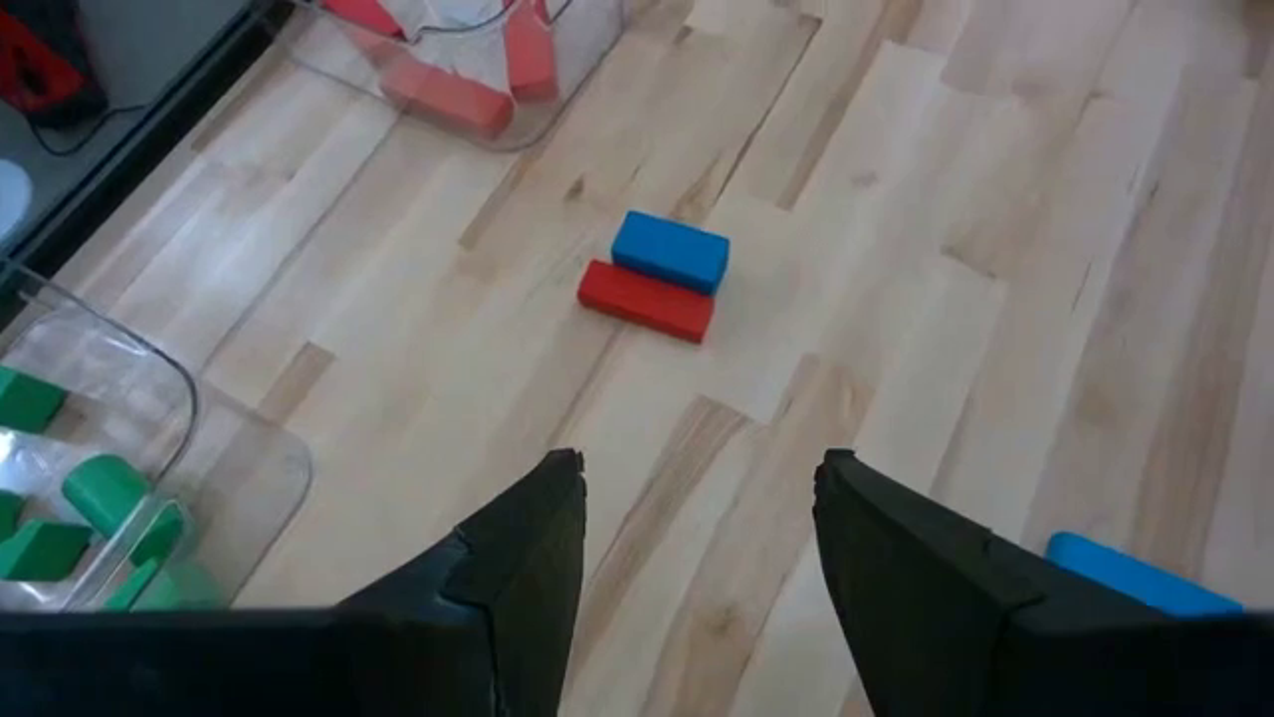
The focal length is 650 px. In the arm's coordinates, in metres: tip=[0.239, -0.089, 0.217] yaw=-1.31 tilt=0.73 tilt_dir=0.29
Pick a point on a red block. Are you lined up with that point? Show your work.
Red block: pixel (626, 295)
Spot straight below the gripper: (675, 572)
Error right in the image ≈ -0.026 m
Error up in the image ≈ 0.147 m
Image right, in the arm's axes = (cos(yaw), sin(yaw)) = (cos(-1.31), sin(-1.31)) = (0.258, -0.966)
Image up, in the arm's axes = (-sin(yaw), cos(yaw)) = (0.966, 0.258)
Move = error right × image right + error up × image up = -0.026 × (0.258, -0.966) + 0.147 × (0.966, 0.258) = (0.135, 0.063) m
New position = tip + move = (0.239, -0.089) + (0.135, 0.063) = (0.374, -0.026) m
Length of the move = √(0.135² + 0.063²) = 0.149 m
Lined up (within 0.02 m)? 0.149 ≥ 0.02, so no
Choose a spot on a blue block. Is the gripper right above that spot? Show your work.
Blue block: pixel (661, 247)
Spot straight below the gripper: (675, 572)
Error right in the image ≈ -0.006 m
Error up in the image ≈ 0.168 m
Image right, in the arm's axes = (cos(yaw), sin(yaw)) = (cos(-1.31), sin(-1.31)) = (0.258, -0.966)
Image up, in the arm's axes = (-sin(yaw), cos(yaw)) = (0.966, 0.258)
Move = error right × image right + error up × image up = -0.006 × (0.258, -0.966) + 0.168 × (0.966, 0.258) = (0.161, 0.049) m
New position = tip + move = (0.239, -0.089) + (0.161, 0.049) = (0.400, -0.040) m
Length of the move = √(0.161² + 0.049²) = 0.168 m
Lined up (within 0.02 m)? 0.168 ≥ 0.02, so no
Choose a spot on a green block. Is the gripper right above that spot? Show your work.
Green block: pixel (32, 399)
Spot straight below the gripper: (675, 572)
Error right in the image ≈ -0.364 m
Error up in the image ≈ 0.092 m
Image right, in the arm's axes = (cos(yaw), sin(yaw)) = (cos(-1.31), sin(-1.31)) = (0.258, -0.966)
Image up, in the arm's axes = (-sin(yaw), cos(yaw)) = (0.966, 0.258)
Move = error right × image right + error up × image up = -0.364 × (0.258, -0.966) + 0.092 × (0.966, 0.258) = (-0.005, 0.375) m
New position = tip + move = (0.239, -0.089) + (-0.005, 0.375) = (0.234, 0.286) m
Length of the move = √((-0.005)² + 0.375²) = 0.375 m
Lined up (within 0.02 m)? 0.375 ≥ 0.02, so no
